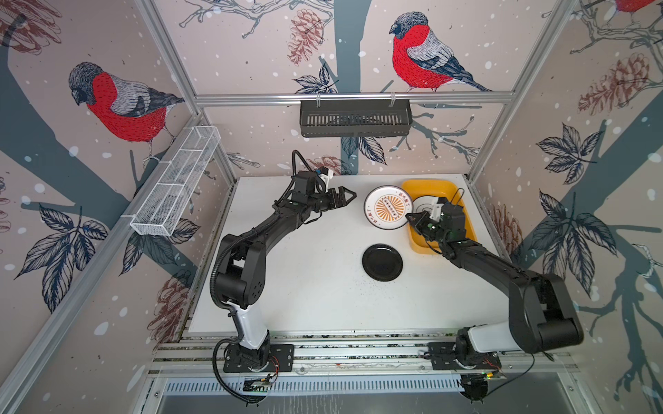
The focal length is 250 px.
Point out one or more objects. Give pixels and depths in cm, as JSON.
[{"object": "black hanging wire basket", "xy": [323, 118], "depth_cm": 107.8}]
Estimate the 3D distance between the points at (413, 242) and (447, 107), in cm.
55.1
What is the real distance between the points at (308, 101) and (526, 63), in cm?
76.4
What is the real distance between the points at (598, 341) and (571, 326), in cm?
38.2
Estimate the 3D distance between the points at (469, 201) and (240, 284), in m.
1.030
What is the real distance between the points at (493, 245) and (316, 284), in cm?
70.9
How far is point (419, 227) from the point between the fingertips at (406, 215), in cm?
10.5
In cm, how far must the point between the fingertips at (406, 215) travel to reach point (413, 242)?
10.7
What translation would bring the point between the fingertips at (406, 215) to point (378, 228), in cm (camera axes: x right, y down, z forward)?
-10.2, 4.6, -0.8
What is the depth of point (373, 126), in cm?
106.1
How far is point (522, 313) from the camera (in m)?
0.445
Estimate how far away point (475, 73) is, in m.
0.903
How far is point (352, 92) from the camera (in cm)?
96.3
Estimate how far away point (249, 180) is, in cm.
123.2
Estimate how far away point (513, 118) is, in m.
0.981
